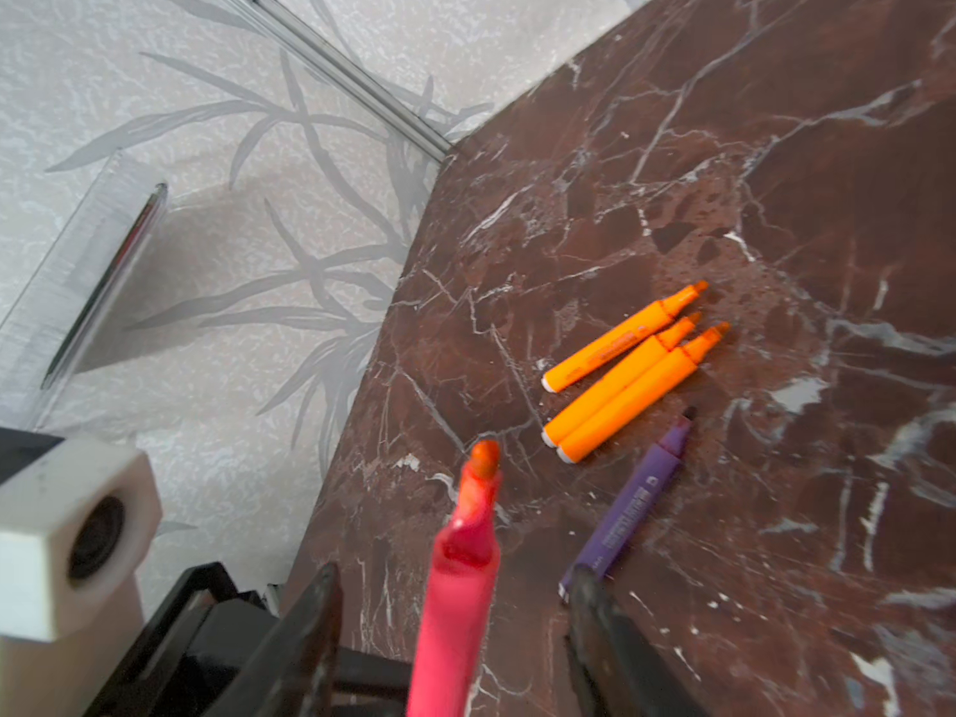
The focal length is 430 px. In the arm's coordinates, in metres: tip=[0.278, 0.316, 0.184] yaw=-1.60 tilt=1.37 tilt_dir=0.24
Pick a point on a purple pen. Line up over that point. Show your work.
Purple pen: at (663, 456)
Going straight down, the gripper lands at: (450, 585)
Offset right in the picture ~ -0.013 m (as if seen from straight overhead; perspective puts the point's pixel right of the landing spot)
Offset up in the picture ~ 0.087 m
Picture right, in the arm's axes = (cos(yaw), sin(yaw)) = (cos(-1.60), sin(-1.60)) = (-0.029, -1.000)
Picture up, in the arm's axes = (-sin(yaw), cos(yaw)) = (1.000, -0.029)
Move = offset right * picture right + offset up * picture up = -0.013 * (-0.029, -1.000) + 0.087 * (1.000, -0.029) = (0.087, 0.010) m
Goal = tip + move = (0.278, 0.316) + (0.087, 0.010) = (0.365, 0.326) m
Length of the move = sqrt(0.087**2 + 0.010**2) = 0.088 m
Already lined up (within 0.02 m)? 0.088 >= 0.02, so no
